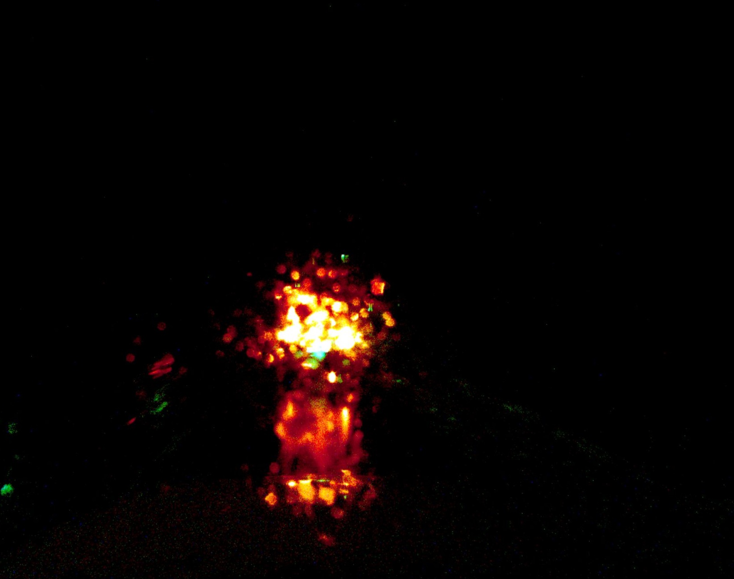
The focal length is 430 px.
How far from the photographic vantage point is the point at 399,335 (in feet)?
58.6

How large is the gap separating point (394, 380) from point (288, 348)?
285cm

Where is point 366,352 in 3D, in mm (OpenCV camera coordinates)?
(-24, 2178, 15239)

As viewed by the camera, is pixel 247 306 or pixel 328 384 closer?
pixel 328 384

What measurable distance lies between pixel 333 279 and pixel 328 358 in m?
51.0

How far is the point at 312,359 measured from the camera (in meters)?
10.5

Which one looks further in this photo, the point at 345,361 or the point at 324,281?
the point at 324,281

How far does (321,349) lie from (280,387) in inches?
79.7

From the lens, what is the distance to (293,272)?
203 ft

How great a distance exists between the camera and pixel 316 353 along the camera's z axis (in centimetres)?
1053

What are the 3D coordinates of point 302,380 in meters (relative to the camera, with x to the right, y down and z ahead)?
(-1.54, 2.16, 10.21)

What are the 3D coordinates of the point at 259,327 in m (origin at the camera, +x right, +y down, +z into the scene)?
(-11.64, 4.10, 46.19)

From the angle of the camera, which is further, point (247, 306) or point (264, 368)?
point (247, 306)

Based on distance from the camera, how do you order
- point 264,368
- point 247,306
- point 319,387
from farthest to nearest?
point 247,306 > point 264,368 > point 319,387

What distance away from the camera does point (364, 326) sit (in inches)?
1517

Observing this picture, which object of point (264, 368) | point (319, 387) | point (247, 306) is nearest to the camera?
point (319, 387)

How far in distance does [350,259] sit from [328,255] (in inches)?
125

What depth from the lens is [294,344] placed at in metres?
10.5

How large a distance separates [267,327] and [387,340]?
28.3 m

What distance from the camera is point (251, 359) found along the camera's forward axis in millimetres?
14089

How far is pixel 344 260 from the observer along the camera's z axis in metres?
61.5

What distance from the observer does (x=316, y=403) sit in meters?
10.4

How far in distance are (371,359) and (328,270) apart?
159 ft
